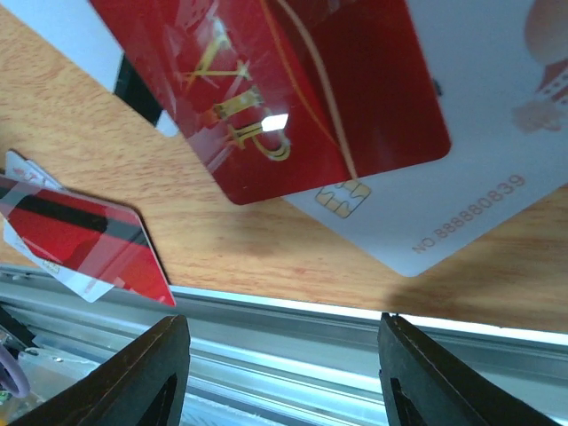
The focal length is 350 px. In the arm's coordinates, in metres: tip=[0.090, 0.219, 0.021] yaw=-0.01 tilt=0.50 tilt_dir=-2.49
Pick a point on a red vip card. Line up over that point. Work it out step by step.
Red vip card: pixel (293, 98)
Spot straight below the gripper: (304, 290)
Error right in the image ≈ -0.005 m
Error up in the image ≈ 0.061 m
Image right, in the arm's axes = (cos(yaw), sin(yaw)) = (cos(-0.01), sin(-0.01)) = (1.000, -0.010)
Image up, in the arm's axes = (-sin(yaw), cos(yaw)) = (0.010, 1.000)
Move = error right × image right + error up × image up = -0.005 × (1.000, -0.010) + 0.061 × (0.010, 1.000) = (-0.004, 0.061) m
Goal = tip + move = (0.090, 0.219) + (-0.004, 0.061) = (0.086, 0.280) m
Distance to move = √((-0.004)² + 0.061²) = 0.061 m
Lined up to begin with (within 0.02 m)? 0.061 ≥ 0.02, so no
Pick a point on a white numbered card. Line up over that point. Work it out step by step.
White numbered card: pixel (479, 169)
Spot straight below the gripper: (304, 290)
Error right in the image ≈ 0.030 m
Error up in the image ≈ 0.053 m
Image right, in the arm's axes = (cos(yaw), sin(yaw)) = (cos(-0.01), sin(-0.01)) = (1.000, -0.010)
Image up, in the arm's axes = (-sin(yaw), cos(yaw)) = (0.010, 1.000)
Move = error right × image right + error up × image up = 0.030 × (1.000, -0.010) + 0.053 × (0.010, 1.000) = (0.031, 0.053) m
Goal = tip + move = (0.090, 0.219) + (0.031, 0.053) = (0.121, 0.272) m
Distance to move = √(0.031² + 0.053²) = 0.061 m
Lined up to begin with (within 0.02 m)? 0.061 ≥ 0.02, so no
